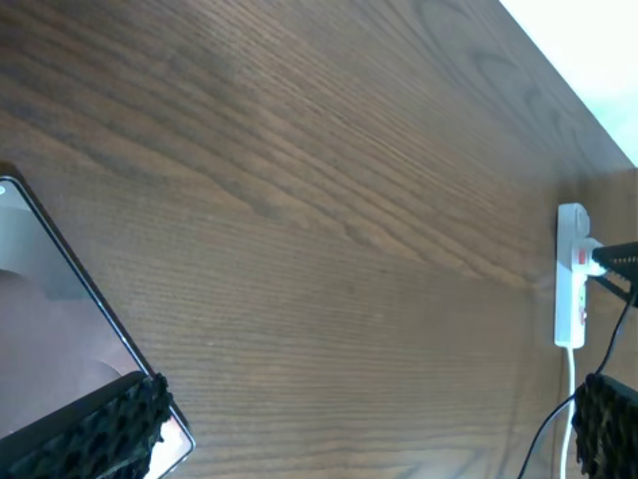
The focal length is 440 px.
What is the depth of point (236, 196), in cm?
27.2
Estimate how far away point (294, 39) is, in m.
0.31
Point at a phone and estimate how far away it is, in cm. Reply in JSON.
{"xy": [34, 343], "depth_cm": 18.8}
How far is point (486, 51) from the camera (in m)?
0.51
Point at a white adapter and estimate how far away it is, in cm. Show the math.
Pixel: (576, 265)
Opposite edges: (578, 347), (581, 205)
Span in pixels = sqrt((581 - 578)^2 + (347 - 205)^2) = 142 px
Physical span ≈ 20.0 cm
Distance from the camera = focal length * physical span / span in pixels = 440 * 20.0 / 142 = 62.0 cm
